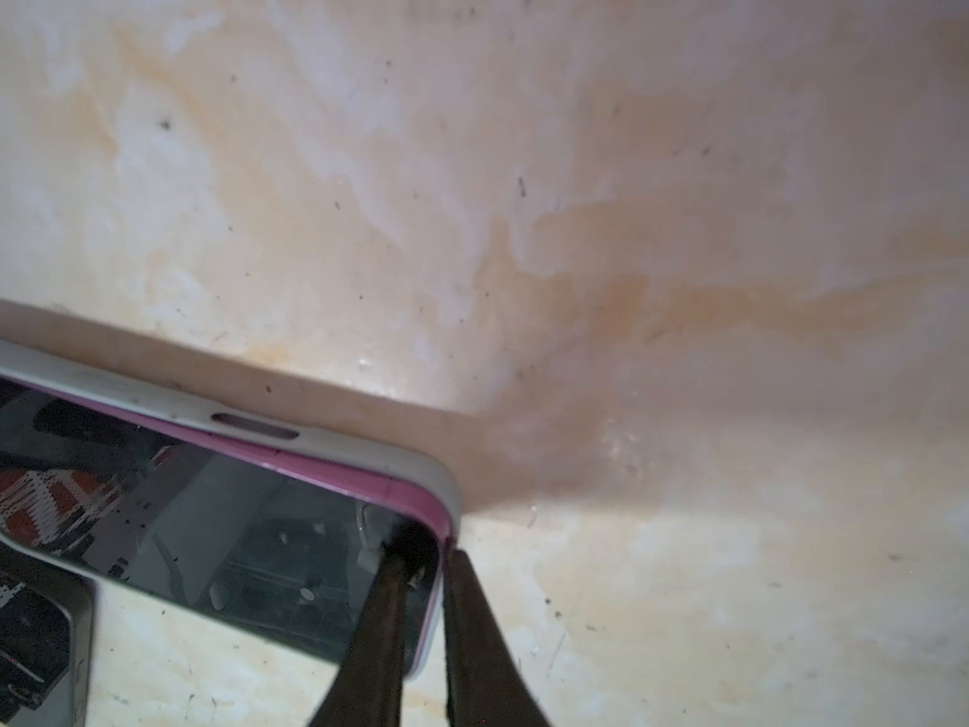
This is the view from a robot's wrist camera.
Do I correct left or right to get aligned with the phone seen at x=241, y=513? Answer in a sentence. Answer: To center on the phone seen at x=241, y=513, the arm must translate left.
